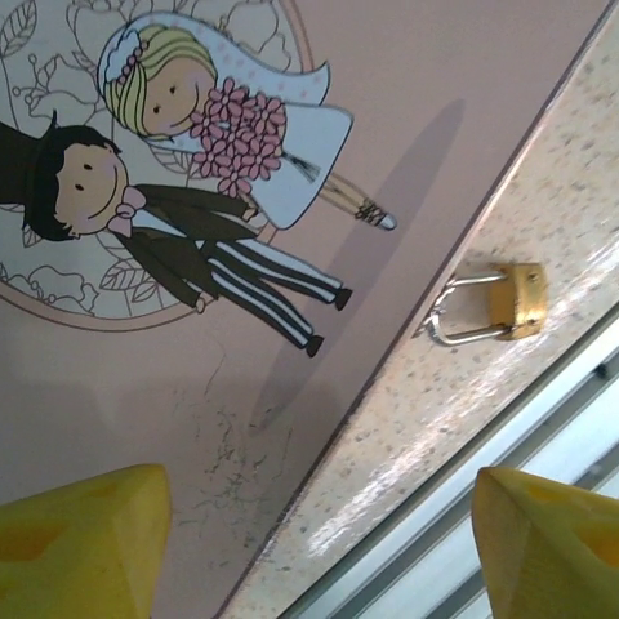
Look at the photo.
**Question:** Would nudging the padlock at <506, 303> a little to the right in the camera's view make the gap between the padlock at <506, 303> and the gripper larger or smaller?
**Answer:** larger

**Question:** Would at least one of these be false in the camera view: 'the padlock at <506, 303> is left of the gripper', 'the gripper is right of the padlock at <506, 303>'?
**Answer:** yes

**Question:** Imagine wiping the image blank with a sideways stroke beginning at the left border. Does the pink tin at <94, 388> vanish ahead of the centre point?
**Answer:** yes

